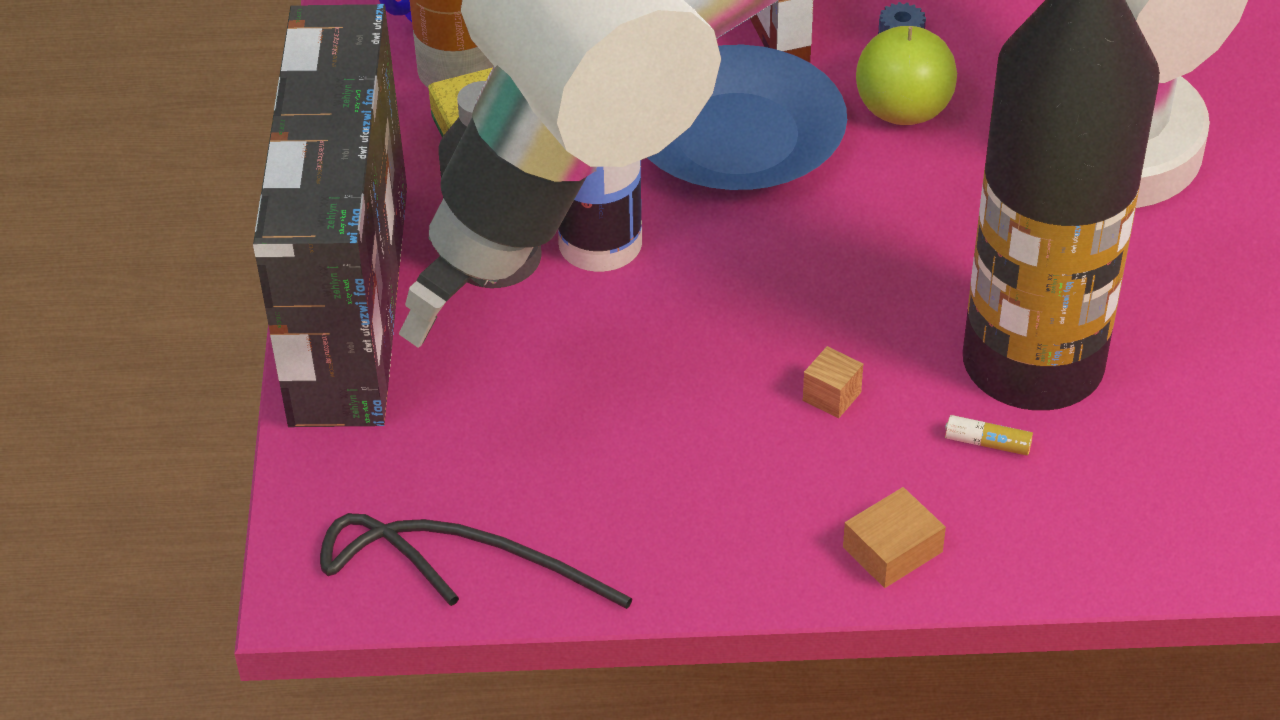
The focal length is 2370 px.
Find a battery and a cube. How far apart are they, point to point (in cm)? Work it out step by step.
Battery: pixel (988, 435), depth ≈ 140.9 cm
Cube: pixel (832, 382), depth ≈ 142.2 cm
Difference across the image ≈ 9.7 cm
Depth difference = 142.2 − 140.9 = 1.3 cm
Distance = √(difference across the image² + depth difference²) = √(9.7² + 1.3²) = 9.8 cm
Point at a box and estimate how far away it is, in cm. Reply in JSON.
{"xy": [333, 216], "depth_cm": 133.8}
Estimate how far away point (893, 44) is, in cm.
158.0
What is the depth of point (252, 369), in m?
2.66
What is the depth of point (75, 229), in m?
2.82
